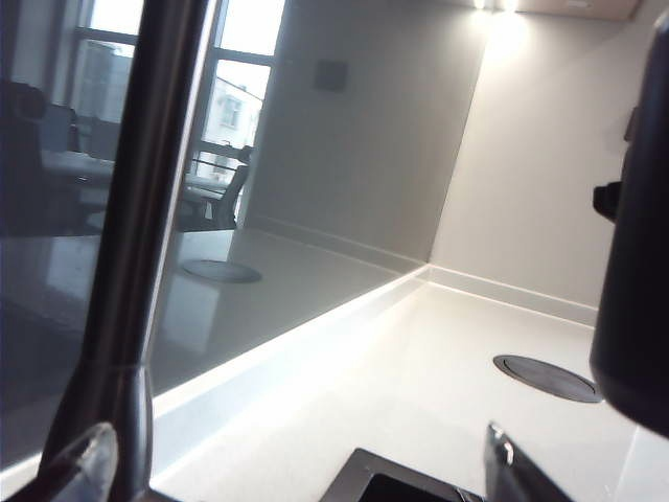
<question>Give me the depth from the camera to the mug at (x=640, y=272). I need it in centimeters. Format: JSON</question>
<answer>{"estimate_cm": 12.4}</answer>
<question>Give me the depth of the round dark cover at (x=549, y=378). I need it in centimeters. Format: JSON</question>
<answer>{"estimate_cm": 74.6}</answer>
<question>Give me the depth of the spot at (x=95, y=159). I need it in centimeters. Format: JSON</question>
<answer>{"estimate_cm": 26.1}</answer>
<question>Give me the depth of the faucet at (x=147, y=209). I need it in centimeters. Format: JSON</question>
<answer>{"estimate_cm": 17.1}</answer>
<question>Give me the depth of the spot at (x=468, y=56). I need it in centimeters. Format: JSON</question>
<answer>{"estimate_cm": 114.1}</answer>
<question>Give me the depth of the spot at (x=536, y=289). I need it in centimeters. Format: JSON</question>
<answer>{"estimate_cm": 123.4}</answer>
